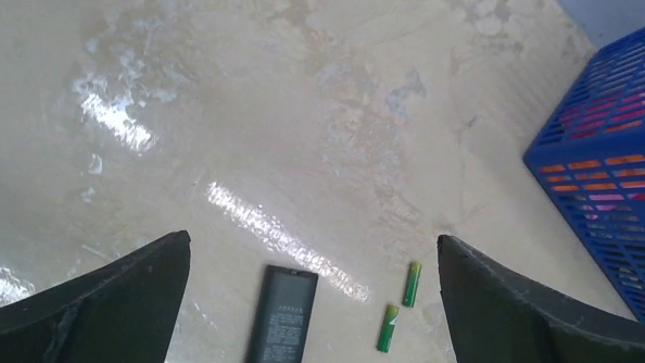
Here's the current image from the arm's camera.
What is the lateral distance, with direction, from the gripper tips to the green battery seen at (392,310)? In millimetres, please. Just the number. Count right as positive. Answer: +62
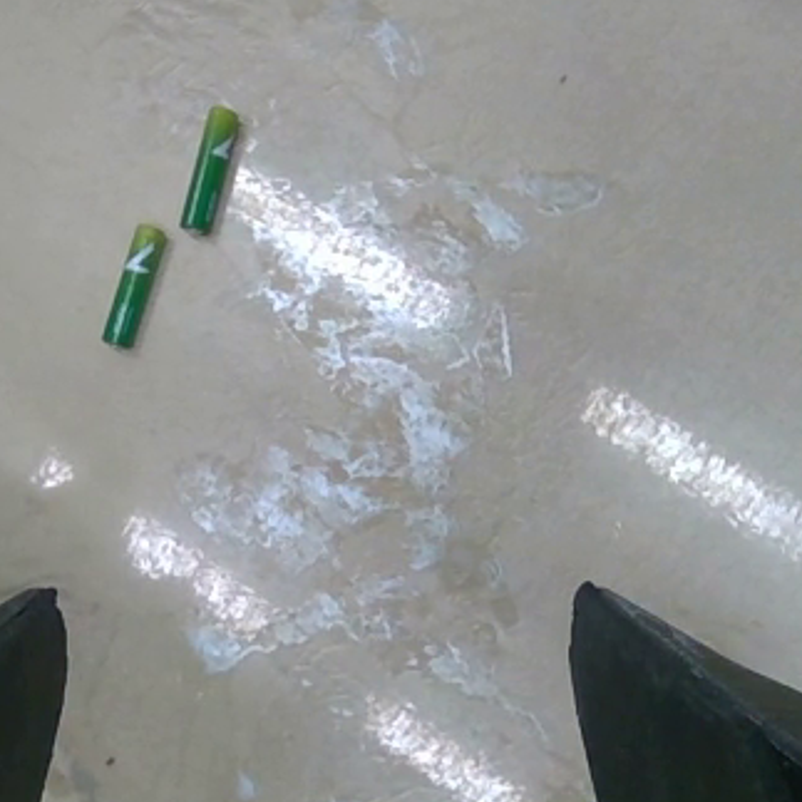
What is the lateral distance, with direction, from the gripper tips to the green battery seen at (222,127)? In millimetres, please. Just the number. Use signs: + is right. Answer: -34
